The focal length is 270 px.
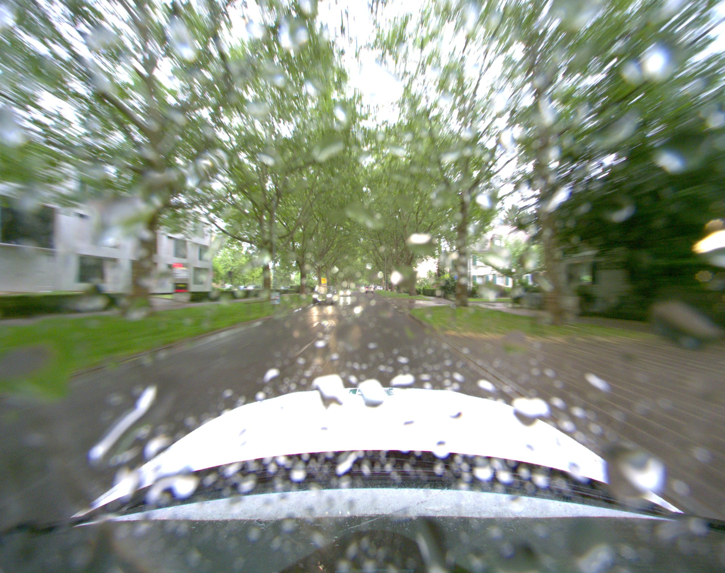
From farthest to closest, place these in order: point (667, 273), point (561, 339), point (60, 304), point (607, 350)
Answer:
point (60, 304)
point (667, 273)
point (561, 339)
point (607, 350)

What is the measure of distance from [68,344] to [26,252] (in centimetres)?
2197

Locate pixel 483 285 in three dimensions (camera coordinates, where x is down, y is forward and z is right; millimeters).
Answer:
(31, 36961, 15798)

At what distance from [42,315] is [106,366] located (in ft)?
32.6

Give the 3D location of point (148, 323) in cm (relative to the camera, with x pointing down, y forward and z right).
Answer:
(133, 937, -756)

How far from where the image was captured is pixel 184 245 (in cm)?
3664

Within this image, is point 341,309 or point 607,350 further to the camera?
point 341,309

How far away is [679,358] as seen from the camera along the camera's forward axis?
538 centimetres

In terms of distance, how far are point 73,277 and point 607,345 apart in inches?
1345

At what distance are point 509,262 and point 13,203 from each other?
38313mm

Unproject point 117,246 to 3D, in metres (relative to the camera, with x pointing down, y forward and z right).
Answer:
(-3.66, 26.52, -24.50)

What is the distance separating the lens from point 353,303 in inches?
909

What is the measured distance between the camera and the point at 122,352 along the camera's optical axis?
6.22 metres

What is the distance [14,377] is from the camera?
4501mm

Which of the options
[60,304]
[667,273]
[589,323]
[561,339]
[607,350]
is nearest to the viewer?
[607,350]

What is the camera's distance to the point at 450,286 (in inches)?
1464

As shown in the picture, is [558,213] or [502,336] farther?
[558,213]

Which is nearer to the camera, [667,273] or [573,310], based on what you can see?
[667,273]

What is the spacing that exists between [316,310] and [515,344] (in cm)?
1276

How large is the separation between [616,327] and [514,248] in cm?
2689

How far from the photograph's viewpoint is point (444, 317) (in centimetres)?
1144

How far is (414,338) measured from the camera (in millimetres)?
7851

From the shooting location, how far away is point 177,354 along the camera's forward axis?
20.5ft
